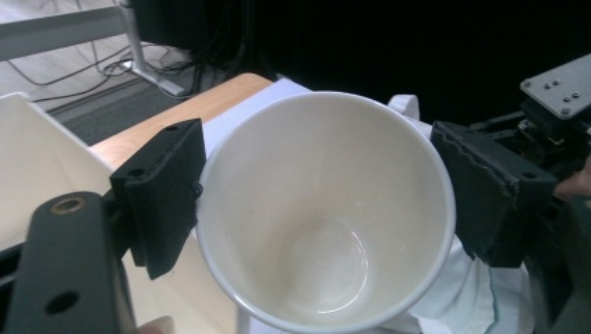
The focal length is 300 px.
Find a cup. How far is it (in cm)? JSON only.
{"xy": [328, 215], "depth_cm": 13.1}
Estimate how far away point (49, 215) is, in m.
0.065
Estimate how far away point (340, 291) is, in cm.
11.1
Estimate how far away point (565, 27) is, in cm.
88.9
